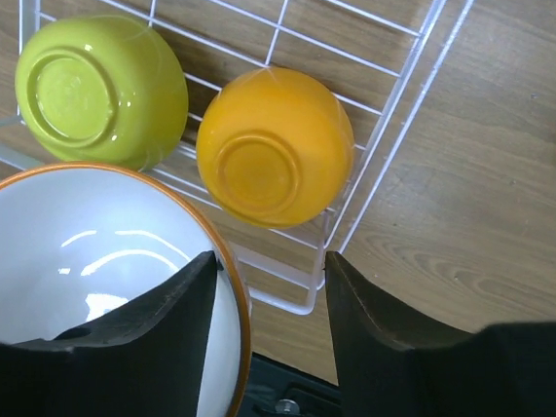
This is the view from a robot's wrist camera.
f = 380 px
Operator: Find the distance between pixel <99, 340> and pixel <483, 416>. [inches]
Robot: 2.5 inches
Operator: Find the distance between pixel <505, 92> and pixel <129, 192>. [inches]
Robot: 10.6 inches
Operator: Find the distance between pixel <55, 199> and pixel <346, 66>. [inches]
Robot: 8.7 inches
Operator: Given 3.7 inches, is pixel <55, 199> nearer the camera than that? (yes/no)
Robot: No
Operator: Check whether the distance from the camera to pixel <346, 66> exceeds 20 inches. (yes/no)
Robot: No
